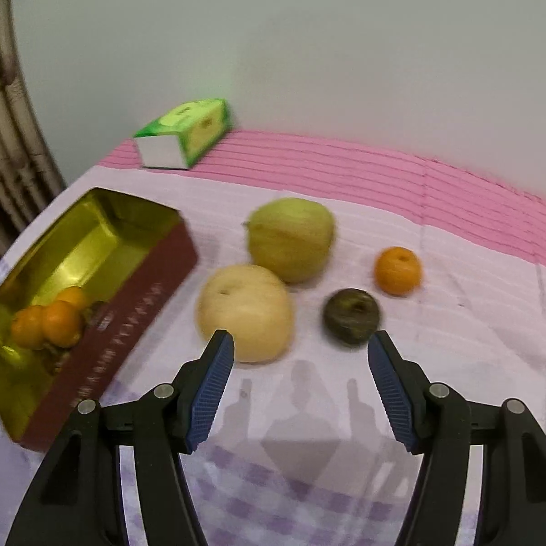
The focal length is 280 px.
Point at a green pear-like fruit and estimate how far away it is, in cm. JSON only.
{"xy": [291, 240], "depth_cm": 18.7}
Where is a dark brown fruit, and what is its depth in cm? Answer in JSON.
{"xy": [351, 315], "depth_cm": 18.0}
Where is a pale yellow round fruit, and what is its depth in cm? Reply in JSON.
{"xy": [245, 312], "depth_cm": 15.7}
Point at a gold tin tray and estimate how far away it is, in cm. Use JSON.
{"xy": [75, 238], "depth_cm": 25.4}
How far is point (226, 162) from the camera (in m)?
0.364
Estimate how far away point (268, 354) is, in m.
0.163
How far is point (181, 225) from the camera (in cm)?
20.8
